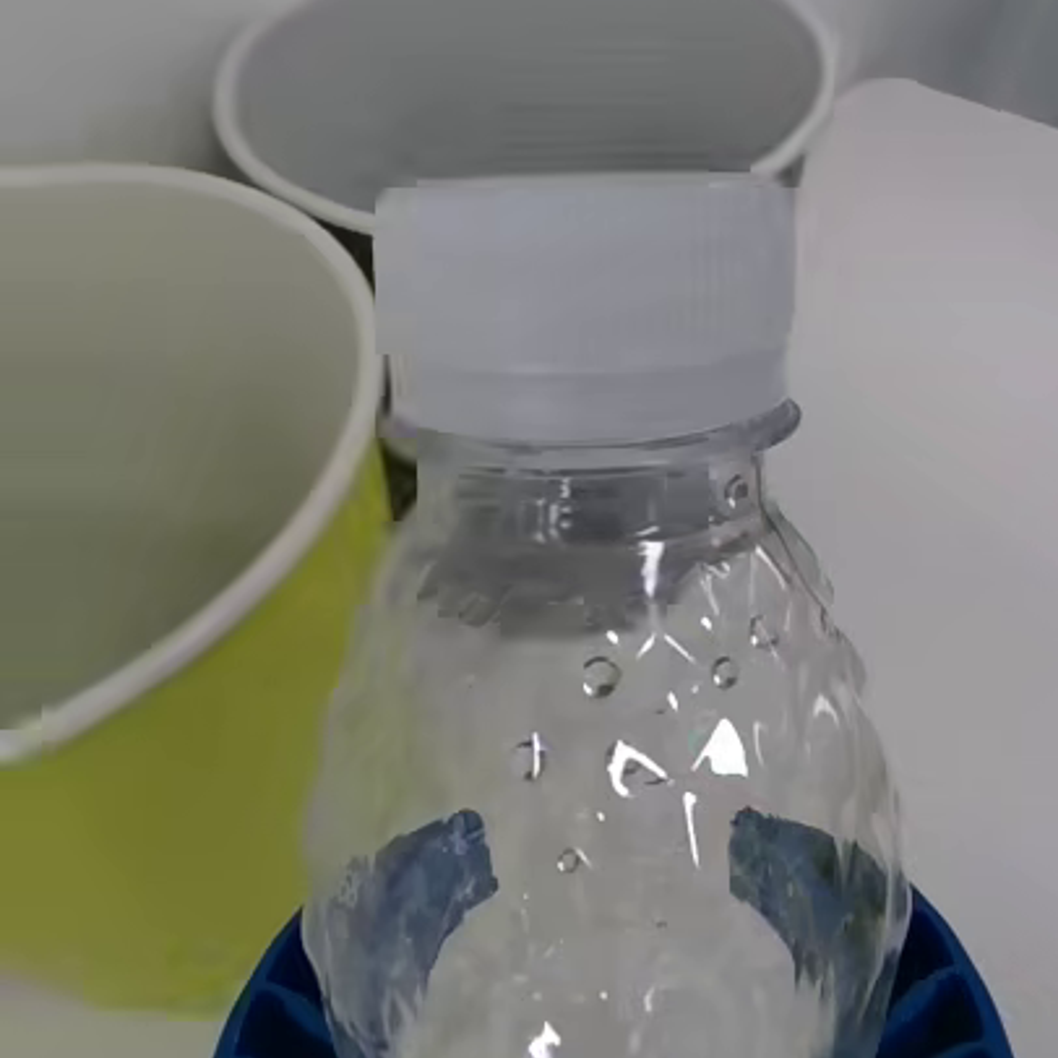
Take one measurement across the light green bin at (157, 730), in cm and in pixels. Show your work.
Actual size ≈ 28.9 cm
Opposite edges: (195, 175), (195, 1017)
Size in the image = 1017 − 175 = 842 px
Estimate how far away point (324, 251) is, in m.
0.288
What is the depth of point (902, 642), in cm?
46.9
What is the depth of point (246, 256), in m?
0.305
